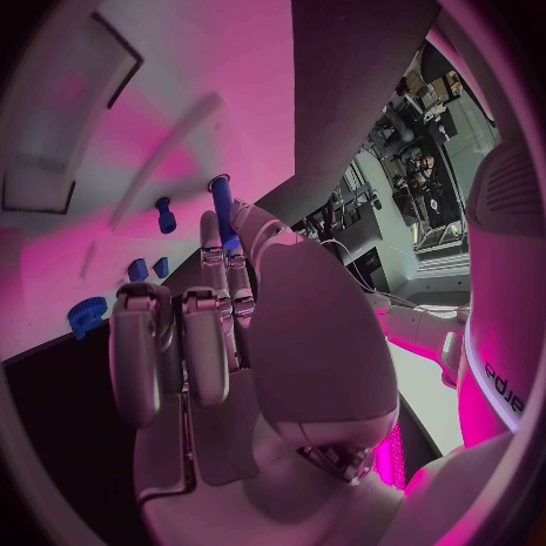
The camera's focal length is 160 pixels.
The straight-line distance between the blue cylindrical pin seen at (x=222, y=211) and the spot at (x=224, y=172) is 29 millimetres.
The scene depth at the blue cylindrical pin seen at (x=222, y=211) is 128 millimetres.
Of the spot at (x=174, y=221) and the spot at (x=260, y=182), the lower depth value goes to the spot at (x=174, y=221).
